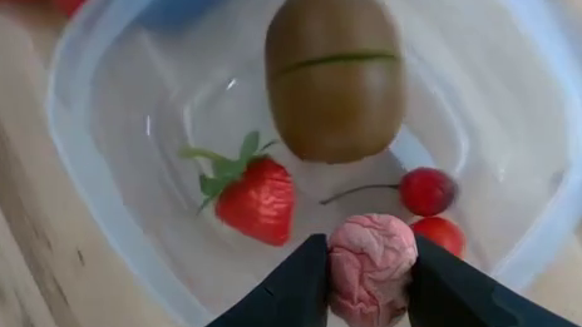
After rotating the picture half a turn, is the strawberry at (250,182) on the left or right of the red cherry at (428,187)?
right
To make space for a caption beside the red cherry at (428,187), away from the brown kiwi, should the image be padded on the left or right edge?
right
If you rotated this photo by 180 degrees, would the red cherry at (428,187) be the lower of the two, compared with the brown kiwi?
no
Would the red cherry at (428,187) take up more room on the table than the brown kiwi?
no
